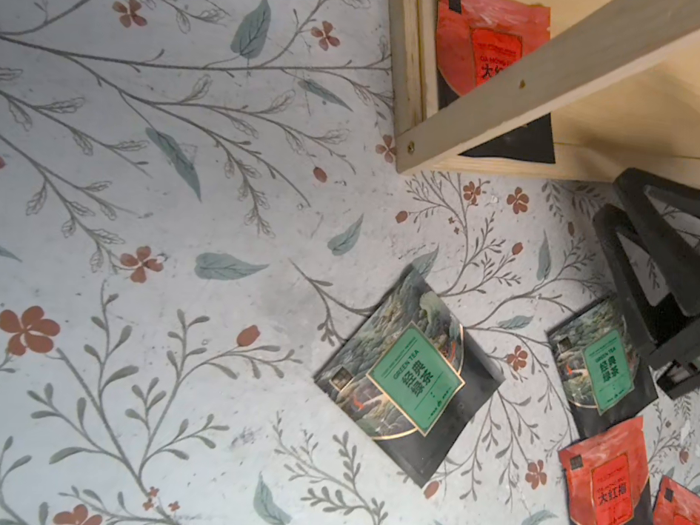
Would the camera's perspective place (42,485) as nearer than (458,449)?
Yes

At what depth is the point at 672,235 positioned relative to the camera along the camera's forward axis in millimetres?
217

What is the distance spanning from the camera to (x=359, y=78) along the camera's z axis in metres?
0.281

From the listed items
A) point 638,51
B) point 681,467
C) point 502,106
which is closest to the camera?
point 638,51

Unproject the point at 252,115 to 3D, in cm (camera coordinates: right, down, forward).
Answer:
(-4.4, -6.7, 26.2)

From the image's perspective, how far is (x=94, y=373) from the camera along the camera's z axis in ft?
0.778

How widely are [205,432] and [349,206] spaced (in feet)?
0.409

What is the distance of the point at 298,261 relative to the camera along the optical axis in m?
0.265

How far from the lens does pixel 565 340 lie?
313 mm

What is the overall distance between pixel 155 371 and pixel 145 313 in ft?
0.080

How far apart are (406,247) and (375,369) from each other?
0.066 metres

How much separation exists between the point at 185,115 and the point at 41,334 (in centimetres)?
10.5

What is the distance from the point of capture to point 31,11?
238mm

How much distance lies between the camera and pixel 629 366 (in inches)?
12.90

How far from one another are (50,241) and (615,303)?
32.6 cm

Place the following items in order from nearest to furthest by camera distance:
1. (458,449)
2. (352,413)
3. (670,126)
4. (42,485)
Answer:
(42,485)
(352,413)
(458,449)
(670,126)

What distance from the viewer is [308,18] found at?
0.274 metres

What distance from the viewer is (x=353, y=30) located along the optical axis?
0.282 metres

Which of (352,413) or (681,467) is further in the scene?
(681,467)

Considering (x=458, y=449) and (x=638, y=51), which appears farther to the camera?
(x=458, y=449)

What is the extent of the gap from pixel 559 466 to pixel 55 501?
274mm

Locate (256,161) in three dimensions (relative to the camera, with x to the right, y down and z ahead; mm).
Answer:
(-42, -46, 262)

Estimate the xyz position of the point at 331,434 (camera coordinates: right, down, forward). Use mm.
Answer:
(-7, 85, 266)
